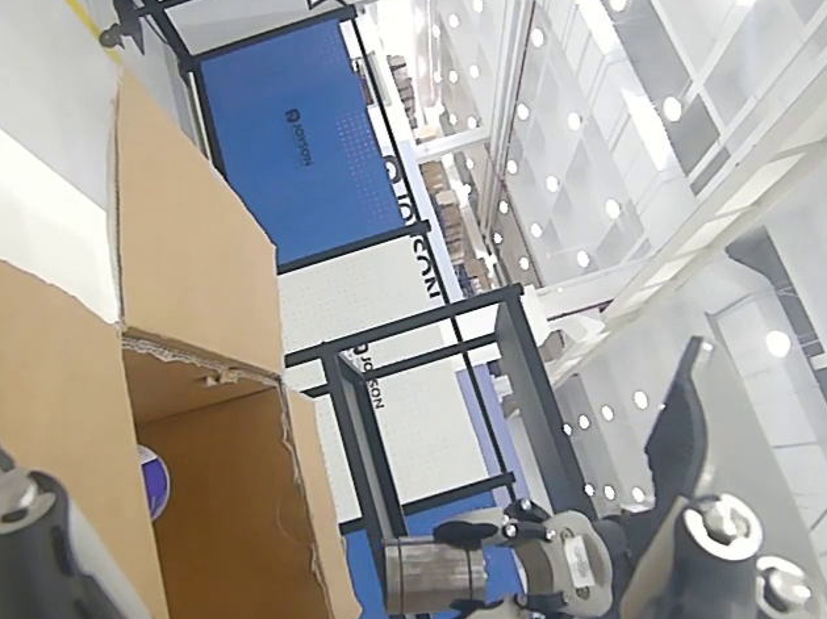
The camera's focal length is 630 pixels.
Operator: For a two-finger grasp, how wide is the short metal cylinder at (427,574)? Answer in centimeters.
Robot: 4.7 cm wide.
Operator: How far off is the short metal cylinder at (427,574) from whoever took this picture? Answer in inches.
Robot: That's 16.9 in.
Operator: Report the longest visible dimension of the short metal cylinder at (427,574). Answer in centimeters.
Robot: It measures roughly 7.1 cm.
